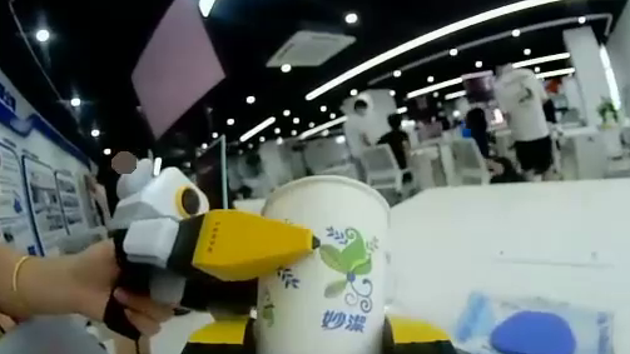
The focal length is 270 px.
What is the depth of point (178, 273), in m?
0.107
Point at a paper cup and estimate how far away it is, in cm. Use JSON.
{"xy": [323, 303], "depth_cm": 8.6}
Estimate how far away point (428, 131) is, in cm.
327.7
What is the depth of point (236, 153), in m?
5.189
